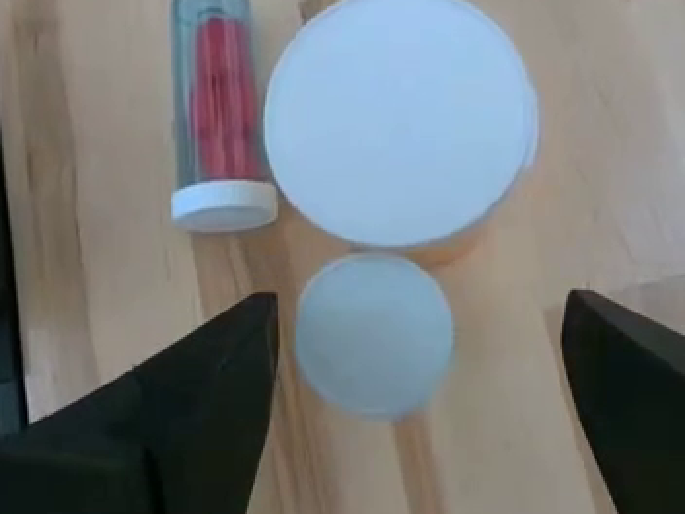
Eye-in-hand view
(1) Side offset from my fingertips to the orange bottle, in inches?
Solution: left: 0.2 inches
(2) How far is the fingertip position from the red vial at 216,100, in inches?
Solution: ~3.5 inches
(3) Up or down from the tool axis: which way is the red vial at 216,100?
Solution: up
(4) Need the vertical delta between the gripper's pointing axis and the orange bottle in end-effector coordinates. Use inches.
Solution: up: 1.3 inches
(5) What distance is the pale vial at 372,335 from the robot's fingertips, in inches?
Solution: ~0.4 inches
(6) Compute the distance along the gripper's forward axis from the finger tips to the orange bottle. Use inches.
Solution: ~0.3 inches
